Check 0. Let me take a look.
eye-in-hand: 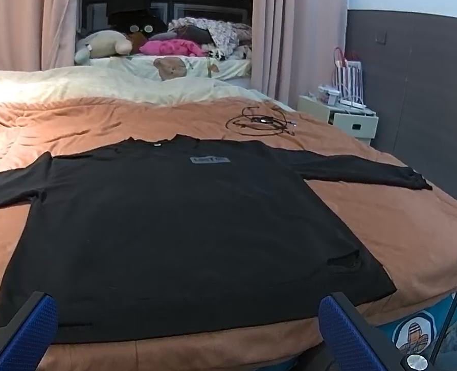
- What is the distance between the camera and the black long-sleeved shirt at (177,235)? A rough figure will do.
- 47 centimetres.
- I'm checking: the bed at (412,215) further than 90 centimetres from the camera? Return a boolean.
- False
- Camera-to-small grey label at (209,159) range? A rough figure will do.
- 80 centimetres.
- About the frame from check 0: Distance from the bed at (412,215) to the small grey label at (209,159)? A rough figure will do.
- 51 centimetres.
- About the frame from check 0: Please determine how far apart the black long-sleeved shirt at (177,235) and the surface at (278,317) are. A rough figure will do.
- 21 centimetres.
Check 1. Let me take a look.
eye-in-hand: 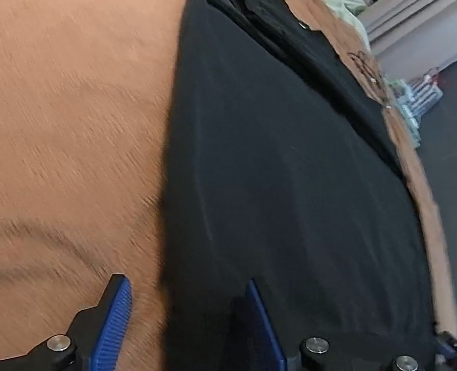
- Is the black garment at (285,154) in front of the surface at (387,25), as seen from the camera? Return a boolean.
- True
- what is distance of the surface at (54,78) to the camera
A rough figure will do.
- 13 centimetres.
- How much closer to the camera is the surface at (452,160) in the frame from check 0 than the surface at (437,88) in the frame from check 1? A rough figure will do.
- 29 centimetres.
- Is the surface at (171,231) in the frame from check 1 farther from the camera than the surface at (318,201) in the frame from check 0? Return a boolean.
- False
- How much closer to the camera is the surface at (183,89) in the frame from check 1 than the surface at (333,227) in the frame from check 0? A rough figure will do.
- 34 centimetres.
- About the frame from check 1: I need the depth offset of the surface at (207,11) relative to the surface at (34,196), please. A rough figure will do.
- 17 centimetres.
